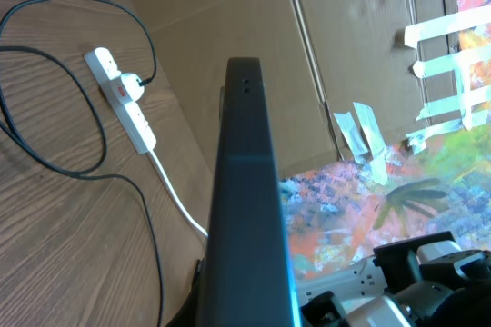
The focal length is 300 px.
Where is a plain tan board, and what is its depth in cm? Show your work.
Location: (365, 64)
Endpoints: (322, 76), (414, 61)
Span in the image = √((414 − 322)² + (76 − 61)²) = 93 px
True span ≈ 28.4 cm
Distance from the camera = focal length × true span / span in the image = 300 × 28.4 / 93 = 91.6 cm
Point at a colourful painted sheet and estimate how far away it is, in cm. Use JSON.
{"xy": [459, 190], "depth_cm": 108.7}
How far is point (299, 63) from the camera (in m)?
0.909
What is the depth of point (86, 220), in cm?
39.6
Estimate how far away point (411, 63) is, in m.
0.907
